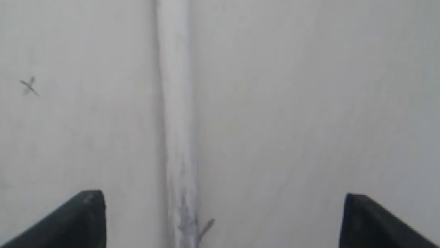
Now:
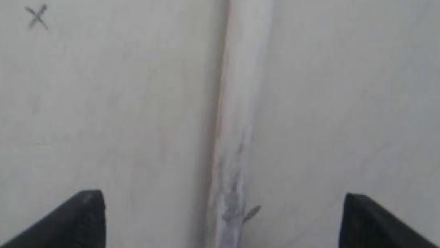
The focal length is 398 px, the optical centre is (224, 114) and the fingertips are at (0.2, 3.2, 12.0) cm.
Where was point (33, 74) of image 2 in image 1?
[29, 128]
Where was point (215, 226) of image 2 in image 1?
[174, 236]
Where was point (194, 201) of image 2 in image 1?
[159, 219]
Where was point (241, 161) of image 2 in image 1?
[186, 179]
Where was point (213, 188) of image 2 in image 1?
[169, 204]
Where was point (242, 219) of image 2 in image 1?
[197, 230]
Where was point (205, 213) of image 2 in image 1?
[168, 227]
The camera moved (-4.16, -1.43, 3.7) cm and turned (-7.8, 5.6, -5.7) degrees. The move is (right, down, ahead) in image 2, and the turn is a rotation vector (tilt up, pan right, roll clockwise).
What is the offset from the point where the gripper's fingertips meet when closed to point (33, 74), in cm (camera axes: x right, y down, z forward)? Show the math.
Match in image 1: (29, 128)
Lens distortion: small
Without the rotation = (29, 128) rotated by (7.8, -5.6, 5.7) degrees = (-21, 50)
Shift in x = -21 - 33 = -54 px
Pixels from centre = -21 - 224 = -245 px
Depth = (focal length * move right - pixels from centre * move ahead) / shift = (398 * (-4.16) - (-245) * 3.7) / (-54) = (-1655.68 - (-906.5)) / (-54) = -749.18 / (-54) = 13.9 cm
Right of the camera = (x - centre x) * depth / focal length = (33 - 224) * 13.9 / 398 = -6.7 cm
Down from the camera = (y - centre y) * depth / focal length = (74 - 114) * 13.9 / 398 = -1.4 cm
From the fingertips = (right, down, depth) - fingertips = (-6.7, -1.4, 13.9) - (0.2, 3.2, 12.0) = (-6.9, -4.6, 1.9) cm
Between the fingers? no
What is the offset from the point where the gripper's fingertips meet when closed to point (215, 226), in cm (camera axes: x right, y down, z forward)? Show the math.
Match in image 1: (174, 236)
Lens distortion: small
Without the rotation = (174, 236) rotated by (7.8, -5.6, 5.7) degrees = (127, 173)
Shift in x = 127 - 215 = -88 px
Pixels from centre = 127 - 224 = -97 px
Depth = (focal length * move right - pixels from centre * move ahead) / shift = (398 * (-4.16) - (-97) * 3.7) / (-88) = (-1655.68 - (-358.9)) / (-88) = -1296.78 / (-88) = 14.7 cm
Right of the camera = (x - centre x) * depth / focal length = (215 - 224) * 14.7 / 398 = -0.3 cm
Down from the camera = (y - centre y) * depth / focal length = (226 - 114) * 14.7 / 398 = 4.1 cm
From the fingertips = (right, down, depth) - fingertips = (-0.3, 4.1, 14.7) - (0.2, 3.2, 12.0) = (-0.5, 0.9, 2.7) cm
Between the fingers? no
